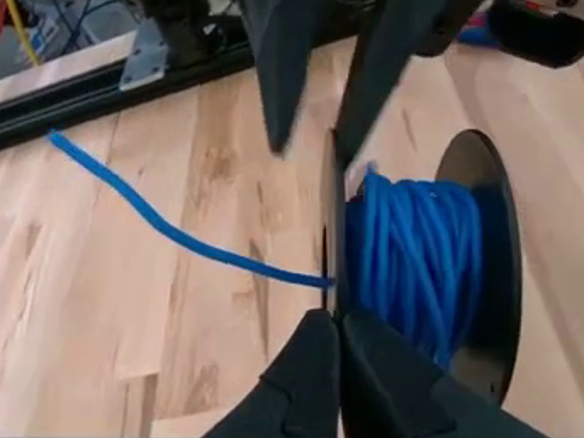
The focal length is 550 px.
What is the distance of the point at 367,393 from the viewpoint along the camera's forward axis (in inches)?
2.96

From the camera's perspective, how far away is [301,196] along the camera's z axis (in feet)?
1.336

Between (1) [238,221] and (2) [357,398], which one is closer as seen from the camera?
(2) [357,398]

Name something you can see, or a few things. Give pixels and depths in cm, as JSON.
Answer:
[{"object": "blue coil", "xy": [420, 262], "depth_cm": 12.3}]

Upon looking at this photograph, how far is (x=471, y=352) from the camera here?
0.126 metres

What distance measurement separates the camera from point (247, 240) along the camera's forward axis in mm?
394

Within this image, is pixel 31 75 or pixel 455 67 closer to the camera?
pixel 455 67

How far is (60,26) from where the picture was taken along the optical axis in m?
2.499

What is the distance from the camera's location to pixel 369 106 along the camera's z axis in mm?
154

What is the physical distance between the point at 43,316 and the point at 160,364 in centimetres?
12.4

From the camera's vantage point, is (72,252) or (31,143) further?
(31,143)

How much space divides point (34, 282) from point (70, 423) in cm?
14.6

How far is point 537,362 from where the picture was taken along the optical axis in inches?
10.81

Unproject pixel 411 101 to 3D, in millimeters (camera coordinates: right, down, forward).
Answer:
(94, -93, 438)

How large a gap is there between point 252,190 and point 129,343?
0.478 feet

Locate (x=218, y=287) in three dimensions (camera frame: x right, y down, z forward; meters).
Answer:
(-0.051, 0.047, 0.374)

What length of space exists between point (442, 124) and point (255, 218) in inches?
6.04

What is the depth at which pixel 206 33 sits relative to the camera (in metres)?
0.550
